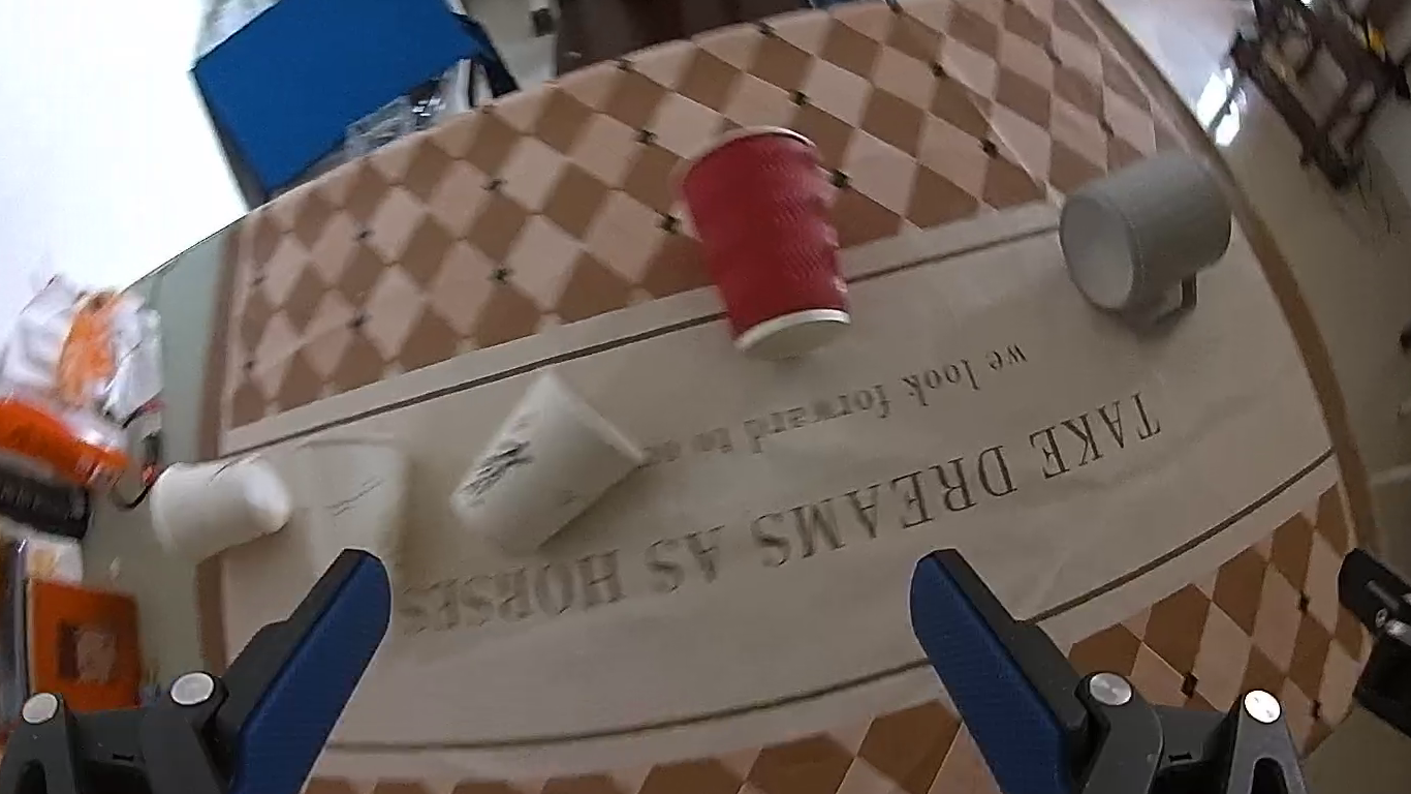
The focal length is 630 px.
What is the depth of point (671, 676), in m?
0.326
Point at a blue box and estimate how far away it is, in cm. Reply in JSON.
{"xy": [332, 60], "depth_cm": 91.5}
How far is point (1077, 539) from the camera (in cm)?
30.0
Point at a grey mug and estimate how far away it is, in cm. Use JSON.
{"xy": [1142, 231], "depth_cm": 28.1}
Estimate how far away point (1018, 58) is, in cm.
43.2
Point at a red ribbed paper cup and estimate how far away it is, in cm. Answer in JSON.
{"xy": [765, 236], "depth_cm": 33.7}
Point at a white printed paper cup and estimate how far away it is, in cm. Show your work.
Position in the image: (543, 463)
Opposite edges: (493, 435), (583, 513)
Size in the image = √((583 − 493)² + (513 − 435)²) = 119 px
Actual size ≈ 6.6 cm
Depth = focal length × actual size / size in the image = 630 × 6.6 / 119 = 34.9 cm
